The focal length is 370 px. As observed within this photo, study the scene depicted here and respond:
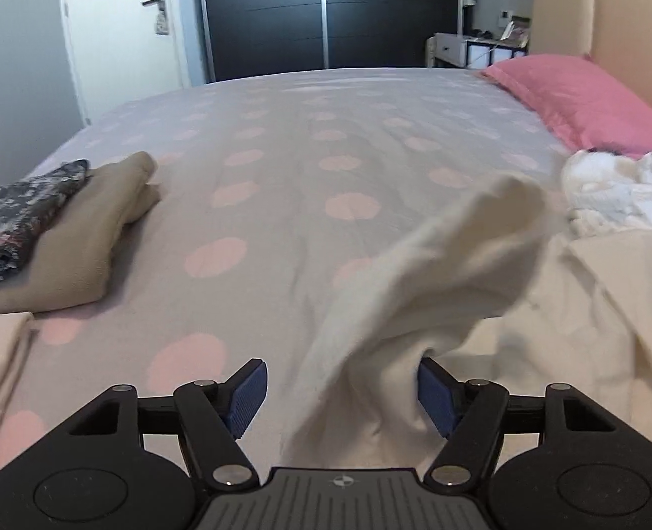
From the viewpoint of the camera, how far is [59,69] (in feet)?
5.656

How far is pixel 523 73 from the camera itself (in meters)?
0.986

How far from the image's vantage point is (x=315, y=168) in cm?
59.7

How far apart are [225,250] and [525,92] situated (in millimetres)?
1059

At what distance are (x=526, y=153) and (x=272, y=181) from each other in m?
0.498

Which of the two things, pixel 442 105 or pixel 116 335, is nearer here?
pixel 116 335

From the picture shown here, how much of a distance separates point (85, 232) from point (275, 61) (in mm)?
2205

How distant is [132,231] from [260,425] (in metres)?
0.356

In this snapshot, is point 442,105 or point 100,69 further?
point 100,69

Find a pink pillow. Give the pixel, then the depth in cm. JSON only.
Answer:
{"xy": [595, 109], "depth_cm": 69.2}

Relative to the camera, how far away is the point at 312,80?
47.90 inches

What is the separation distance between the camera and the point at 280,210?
49.0cm

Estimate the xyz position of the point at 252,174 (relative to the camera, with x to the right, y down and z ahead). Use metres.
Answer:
(-0.121, -0.148, 0.591)

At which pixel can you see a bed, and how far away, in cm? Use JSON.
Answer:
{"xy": [290, 154], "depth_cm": 65.3}

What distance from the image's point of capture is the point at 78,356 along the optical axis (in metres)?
0.301

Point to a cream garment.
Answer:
[440, 264]

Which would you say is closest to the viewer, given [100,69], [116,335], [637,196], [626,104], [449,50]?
[116,335]

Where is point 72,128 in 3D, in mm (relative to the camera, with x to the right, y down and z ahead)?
(-1749, -945, 1998)

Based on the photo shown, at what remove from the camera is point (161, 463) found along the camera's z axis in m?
0.059

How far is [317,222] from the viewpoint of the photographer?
0.462 meters
